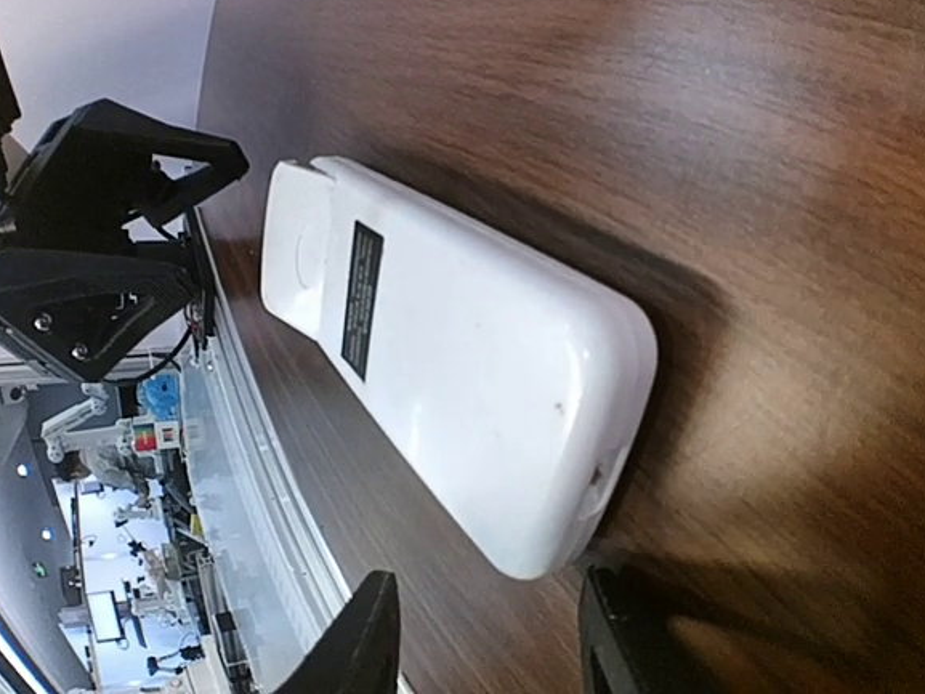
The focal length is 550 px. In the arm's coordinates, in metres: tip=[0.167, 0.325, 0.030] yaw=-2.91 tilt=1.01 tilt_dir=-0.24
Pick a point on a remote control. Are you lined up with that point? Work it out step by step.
Remote control: at (443, 359)
Where the gripper would land if lowered vertically: (563, 568)
Error right in the image ≈ -0.010 m
Error up in the image ≈ 0.045 m
Image right, in the arm's axes = (cos(yaw), sin(yaw)) = (cos(-2.91), sin(-2.91)) = (-0.973, -0.230)
Image up, in the arm's axes = (-sin(yaw), cos(yaw)) = (0.230, -0.973)
Move = error right × image right + error up × image up = -0.010 × (-0.973, -0.230) + 0.045 × (0.230, -0.973) = (0.020, -0.041) m
New position = tip + move = (0.167, 0.325) + (0.020, -0.041) = (0.187, 0.284) m
Length of the move = √(0.020² + (-0.041)²) = 0.046 m
Lined up (within 0.02 m)? 0.046 ≥ 0.02, so no
